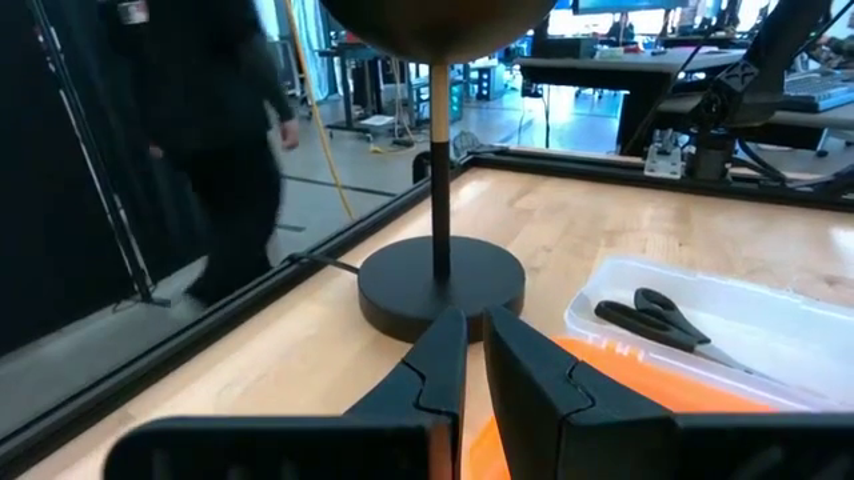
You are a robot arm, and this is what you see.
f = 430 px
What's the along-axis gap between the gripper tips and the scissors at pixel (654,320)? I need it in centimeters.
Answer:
20.1
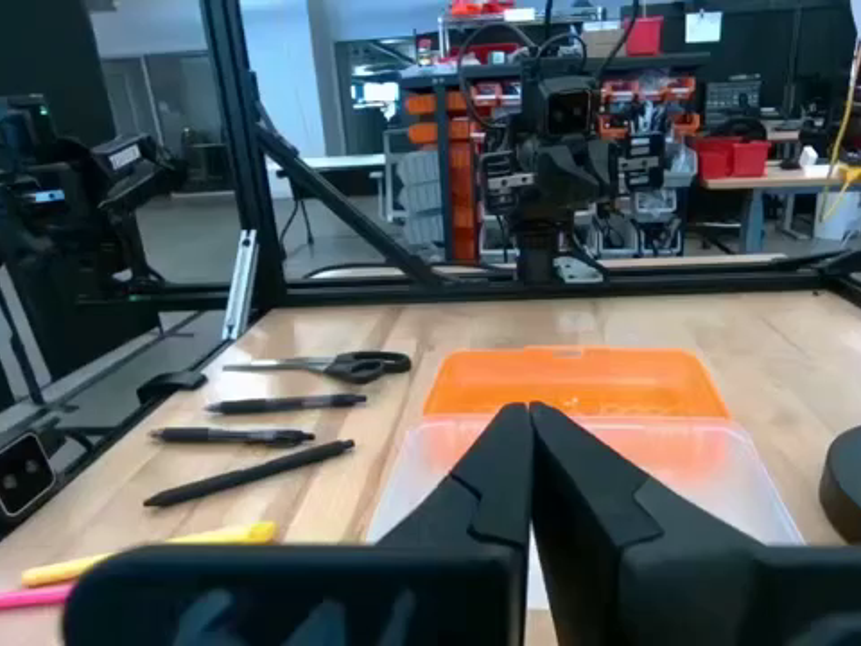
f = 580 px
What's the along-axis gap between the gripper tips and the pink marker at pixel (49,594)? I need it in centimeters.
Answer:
14.4
